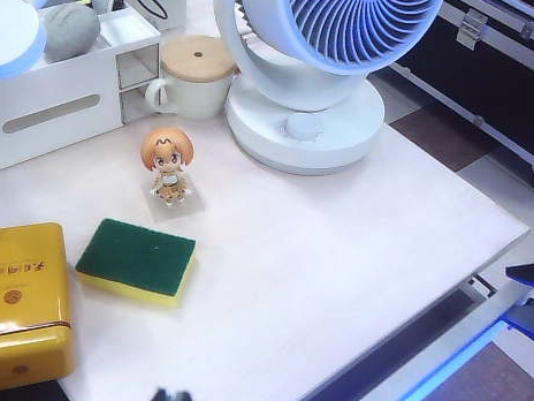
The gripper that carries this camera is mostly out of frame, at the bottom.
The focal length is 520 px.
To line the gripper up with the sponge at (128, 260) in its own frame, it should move 0.089 meters to the left and 0.233 meters down.
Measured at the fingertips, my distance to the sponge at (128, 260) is 0.434 meters.
